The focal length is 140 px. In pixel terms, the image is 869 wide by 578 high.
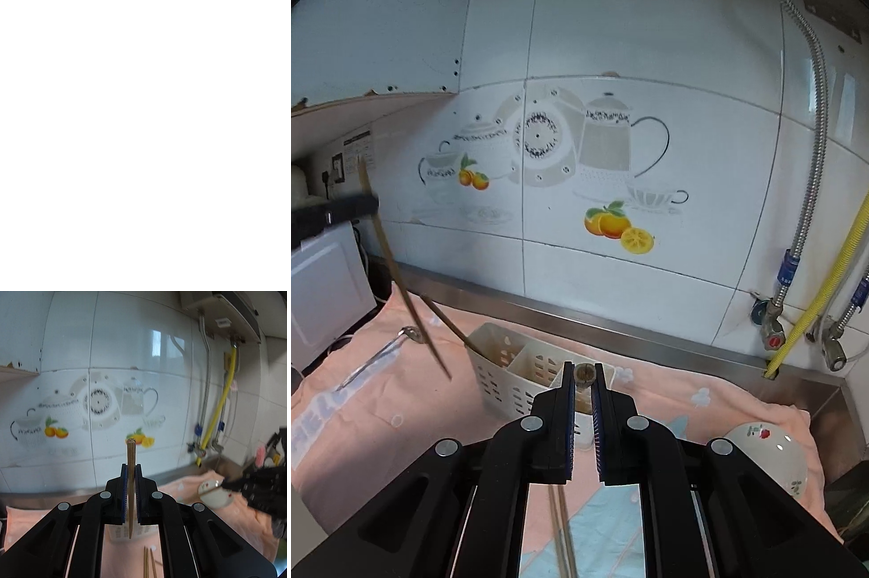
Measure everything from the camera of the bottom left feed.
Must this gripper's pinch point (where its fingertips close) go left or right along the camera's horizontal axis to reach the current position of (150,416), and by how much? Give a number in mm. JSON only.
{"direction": "right", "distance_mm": 34}

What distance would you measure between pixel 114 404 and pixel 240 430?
1.973 ft

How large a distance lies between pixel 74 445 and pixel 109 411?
132mm

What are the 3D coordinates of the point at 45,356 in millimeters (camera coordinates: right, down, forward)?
(-223, -182, 216)

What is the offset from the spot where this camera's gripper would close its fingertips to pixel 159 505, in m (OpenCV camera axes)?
(0.022, 0.008, -0.058)

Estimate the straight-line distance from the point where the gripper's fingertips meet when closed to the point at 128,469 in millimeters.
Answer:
12

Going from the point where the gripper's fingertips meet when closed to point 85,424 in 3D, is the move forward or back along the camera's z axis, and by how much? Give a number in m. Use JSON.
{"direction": "forward", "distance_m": 0.195}

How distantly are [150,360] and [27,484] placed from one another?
1.762ft

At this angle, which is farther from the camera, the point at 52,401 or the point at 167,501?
the point at 52,401

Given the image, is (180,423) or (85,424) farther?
(180,423)

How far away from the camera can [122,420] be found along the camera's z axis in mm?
368

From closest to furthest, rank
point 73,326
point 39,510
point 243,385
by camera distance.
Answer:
point 73,326, point 39,510, point 243,385

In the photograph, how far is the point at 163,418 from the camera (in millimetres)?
428

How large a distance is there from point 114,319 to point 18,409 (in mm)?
334

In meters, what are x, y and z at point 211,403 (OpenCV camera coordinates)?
(0.286, -0.126, 0.511)

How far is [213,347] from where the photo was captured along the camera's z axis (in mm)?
422

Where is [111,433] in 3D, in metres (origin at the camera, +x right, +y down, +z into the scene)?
(-0.087, -0.005, 0.367)

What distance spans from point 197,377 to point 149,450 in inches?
12.30

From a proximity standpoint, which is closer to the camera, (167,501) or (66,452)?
(167,501)

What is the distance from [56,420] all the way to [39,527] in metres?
0.304

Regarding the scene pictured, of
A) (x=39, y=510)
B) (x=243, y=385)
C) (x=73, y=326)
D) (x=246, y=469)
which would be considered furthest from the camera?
(x=246, y=469)

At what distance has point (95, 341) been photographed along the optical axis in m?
0.257

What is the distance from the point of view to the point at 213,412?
536 mm

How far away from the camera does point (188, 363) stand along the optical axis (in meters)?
0.398

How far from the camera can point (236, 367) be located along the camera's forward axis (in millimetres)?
413

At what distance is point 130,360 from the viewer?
12.49 inches

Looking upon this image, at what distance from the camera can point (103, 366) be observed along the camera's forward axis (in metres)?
0.292
